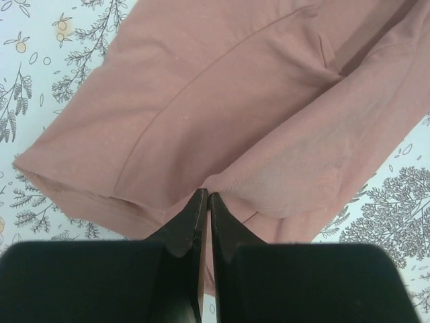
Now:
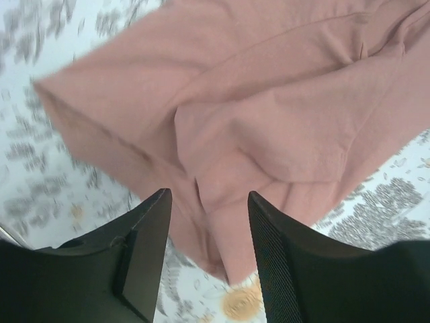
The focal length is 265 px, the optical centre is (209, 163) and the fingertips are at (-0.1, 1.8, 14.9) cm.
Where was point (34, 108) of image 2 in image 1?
[25, 180]
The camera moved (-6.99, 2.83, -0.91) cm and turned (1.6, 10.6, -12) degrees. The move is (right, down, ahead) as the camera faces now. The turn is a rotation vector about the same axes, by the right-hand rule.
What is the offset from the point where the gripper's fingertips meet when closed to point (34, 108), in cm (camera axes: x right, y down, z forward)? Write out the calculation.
Match in image 1: (25, 180)
Lens distortion: small
With the camera's turn undone = (25, 180) rotated by (-1.6, -10.6, 12) degrees = (-59, 140)
Parallax in x = -59 - 34 = -93 px
Pixels from centre = -59 - 209 = -268 px
Depth = (focal length * move right - pixels from centre * move ahead) / parallax = (265 * (-6.99) - (-268) * (-0.91)) / (-93) = (-1852.35 - 243.88) / (-93) = -2096.23 / (-93) = 22.5 cm
Right of the camera ~ -15.1 cm
Down from the camera ~ -4.8 cm
Offset = (right, down, depth) - fingertips = (-15.1, -4.8, 22.5) - (-0.1, 1.8, 14.9) = (-15.0, -6.6, 7.6) cm
Between the fingers? no
